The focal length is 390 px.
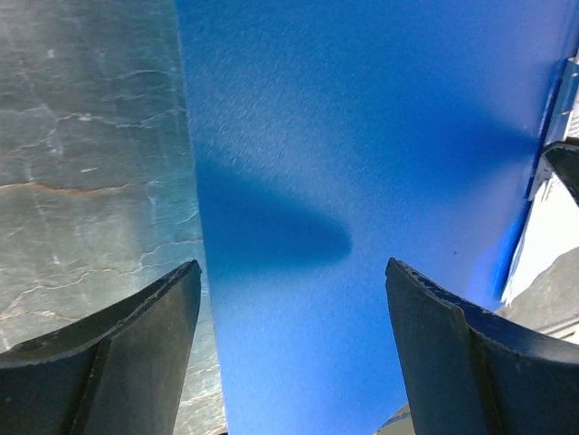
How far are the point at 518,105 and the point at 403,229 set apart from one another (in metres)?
0.116

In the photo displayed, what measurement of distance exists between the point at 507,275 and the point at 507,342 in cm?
31.4

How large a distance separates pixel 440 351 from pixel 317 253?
11.1 cm

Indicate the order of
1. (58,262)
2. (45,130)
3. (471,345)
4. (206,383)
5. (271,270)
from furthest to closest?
(206,383), (271,270), (58,262), (45,130), (471,345)

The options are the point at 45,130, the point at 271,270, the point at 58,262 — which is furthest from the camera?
the point at 271,270

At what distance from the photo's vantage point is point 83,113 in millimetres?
139

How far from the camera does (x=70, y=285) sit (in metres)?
0.166

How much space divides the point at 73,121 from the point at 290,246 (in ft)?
0.335

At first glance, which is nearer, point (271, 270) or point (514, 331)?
point (514, 331)

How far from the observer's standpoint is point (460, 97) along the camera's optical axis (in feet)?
0.712

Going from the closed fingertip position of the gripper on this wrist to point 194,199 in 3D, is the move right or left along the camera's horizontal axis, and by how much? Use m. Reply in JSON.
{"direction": "left", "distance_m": 0.044}

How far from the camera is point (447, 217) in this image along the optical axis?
252 mm

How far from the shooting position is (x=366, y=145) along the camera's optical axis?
0.192 meters

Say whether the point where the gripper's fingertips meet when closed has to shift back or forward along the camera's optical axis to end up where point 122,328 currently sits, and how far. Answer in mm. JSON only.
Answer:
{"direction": "back", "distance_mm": 65}

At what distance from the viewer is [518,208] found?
30.4 centimetres

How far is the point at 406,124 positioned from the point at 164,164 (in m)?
0.122

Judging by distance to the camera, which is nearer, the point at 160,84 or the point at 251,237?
the point at 160,84

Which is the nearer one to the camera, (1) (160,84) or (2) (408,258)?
(1) (160,84)

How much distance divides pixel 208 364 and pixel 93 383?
0.174 m

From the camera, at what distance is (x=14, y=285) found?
0.154 m

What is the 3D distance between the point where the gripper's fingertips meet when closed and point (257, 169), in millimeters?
44

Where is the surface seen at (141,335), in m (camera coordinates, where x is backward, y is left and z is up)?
(-0.091, 0.034, -0.027)

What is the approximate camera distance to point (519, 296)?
18.21 inches

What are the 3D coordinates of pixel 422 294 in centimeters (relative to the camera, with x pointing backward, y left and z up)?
(-10.5, -3.6, -2.1)

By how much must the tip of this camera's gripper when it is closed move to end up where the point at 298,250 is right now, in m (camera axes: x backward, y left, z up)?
(-0.042, -0.003, 0.003)

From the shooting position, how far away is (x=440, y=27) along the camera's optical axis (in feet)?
0.610

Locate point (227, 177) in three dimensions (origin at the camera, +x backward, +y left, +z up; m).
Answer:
(-0.157, 0.025, 0.016)
